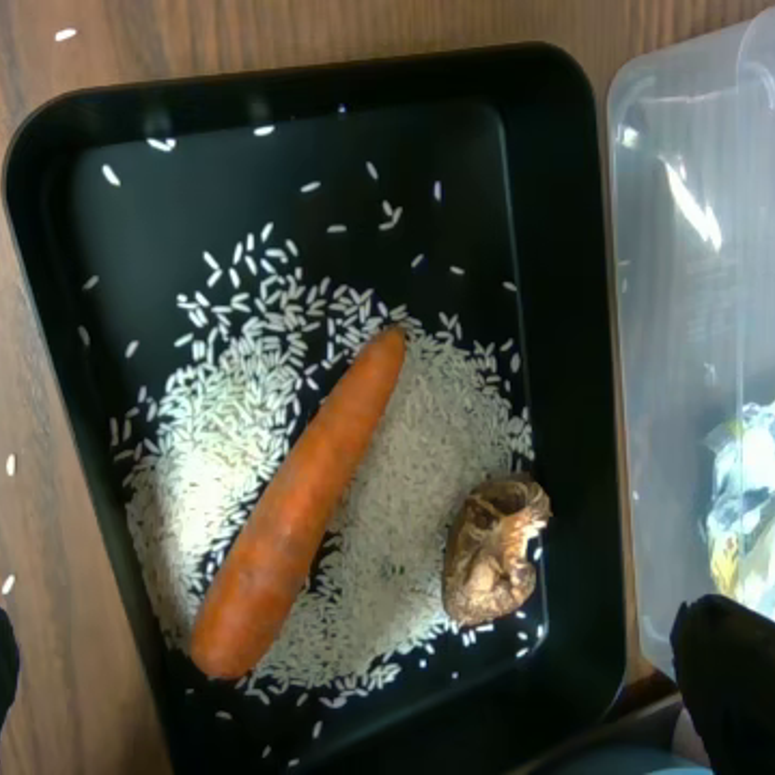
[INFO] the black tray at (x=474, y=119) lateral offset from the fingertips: Right 47 mm.
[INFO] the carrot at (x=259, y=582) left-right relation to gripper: Left.
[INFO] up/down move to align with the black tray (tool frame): Up 48 mm.
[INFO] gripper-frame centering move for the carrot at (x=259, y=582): Left 29 mm and down 89 mm.
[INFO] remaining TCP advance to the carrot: 111 mm.
